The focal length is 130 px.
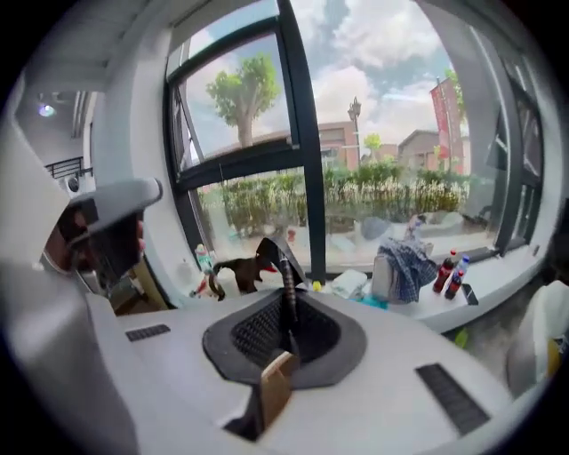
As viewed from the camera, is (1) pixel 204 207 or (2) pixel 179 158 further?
(1) pixel 204 207

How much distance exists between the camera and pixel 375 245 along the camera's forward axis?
2.536 ft

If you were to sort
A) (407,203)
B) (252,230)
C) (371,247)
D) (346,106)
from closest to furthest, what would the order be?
(346,106), (407,203), (371,247), (252,230)

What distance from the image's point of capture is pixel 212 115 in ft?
2.101

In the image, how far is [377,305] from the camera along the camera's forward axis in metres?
0.485

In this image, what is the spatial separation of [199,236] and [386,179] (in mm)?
1292

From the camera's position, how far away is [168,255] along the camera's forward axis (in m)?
0.692

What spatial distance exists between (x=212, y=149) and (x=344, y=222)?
94.5 cm

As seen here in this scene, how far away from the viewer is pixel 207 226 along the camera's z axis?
40.70 inches

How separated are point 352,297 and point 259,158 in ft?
2.456

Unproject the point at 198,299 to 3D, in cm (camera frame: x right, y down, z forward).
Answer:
(-53.1, 45.7, 64.6)

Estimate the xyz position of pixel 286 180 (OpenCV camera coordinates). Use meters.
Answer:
(-0.007, -0.244, 0.748)

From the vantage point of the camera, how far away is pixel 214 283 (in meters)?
0.624

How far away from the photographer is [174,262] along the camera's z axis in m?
0.730

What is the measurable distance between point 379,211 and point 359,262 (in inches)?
12.98

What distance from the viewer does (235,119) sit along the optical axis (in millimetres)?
625

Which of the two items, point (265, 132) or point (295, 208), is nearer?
point (265, 132)

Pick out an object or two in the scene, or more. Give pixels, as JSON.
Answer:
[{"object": "brown scrap", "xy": [276, 387]}]
